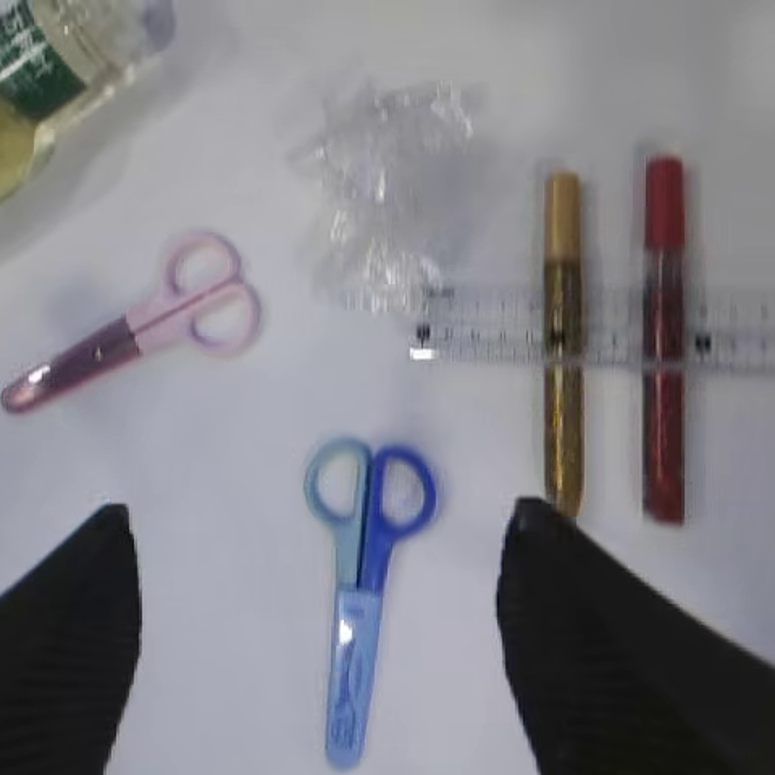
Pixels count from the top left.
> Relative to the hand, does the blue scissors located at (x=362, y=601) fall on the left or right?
right
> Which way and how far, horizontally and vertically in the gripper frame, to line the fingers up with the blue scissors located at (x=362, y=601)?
0.021 m to the right; 0.143 m down
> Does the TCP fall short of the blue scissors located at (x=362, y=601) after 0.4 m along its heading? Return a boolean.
false
